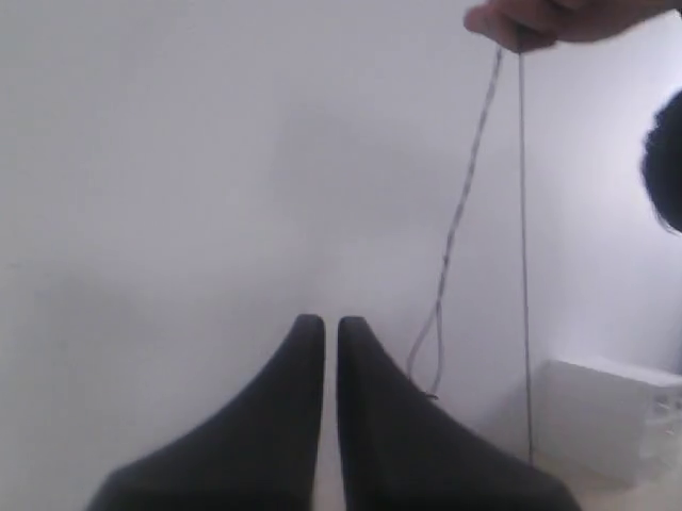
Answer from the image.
the camera and the white box at (609, 415) less than 300 cm apart?
Options: Yes | No
Yes

how much further back is the point at (552, 309) compared to the point at (294, 36)
Options: 28.0 cm | 51.2 cm
51.2 cm

How much farther away does the point at (483, 183) sit than the point at (70, 108)?
Options: 45.8 cm | 27.9 cm
45.8 cm

I want to know how far the point at (342, 300) is from the camera.
Options: 11.6 cm | 43.3 cm | 83.6 cm | 22.4 cm
83.6 cm

So which is further, the point at (585, 417) or the point at (634, 130)?
Options: the point at (585, 417) | the point at (634, 130)
the point at (634, 130)

